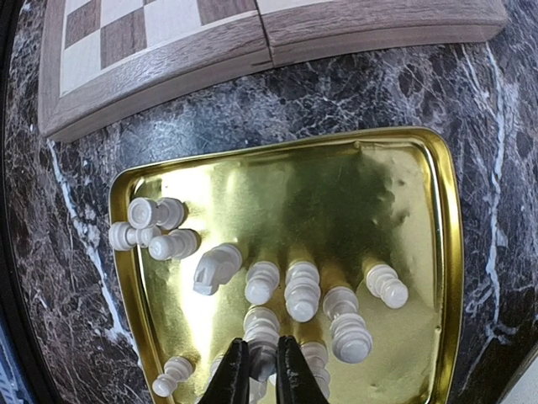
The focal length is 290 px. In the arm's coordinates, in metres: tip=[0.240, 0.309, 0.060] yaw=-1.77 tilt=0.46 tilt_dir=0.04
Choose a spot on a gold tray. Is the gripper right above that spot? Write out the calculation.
Gold tray: pixel (354, 197)
Going straight down, the gripper lands at: (272, 306)
Gap right in the image ~ 0.040 m
Gap up in the image ~ 0.055 m
Image right, in the arm's axes = (cos(yaw), sin(yaw)) = (cos(-1.77), sin(-1.77)) = (-0.198, -0.980)
Image up, in the arm's axes = (-sin(yaw), cos(yaw)) = (0.980, -0.198)
Move = gap right * image right + gap up * image up = 0.040 * (-0.198, -0.980) + 0.055 * (0.980, -0.198) = (0.046, -0.050) m
Target = tip + move = (0.240, 0.309) + (0.046, -0.050) = (0.286, 0.259) m
Length of the move = sqrt(0.046**2 + (-0.050)**2) = 0.068 m
Lined up (within 0.02 m)? 0.068 >= 0.02, so no
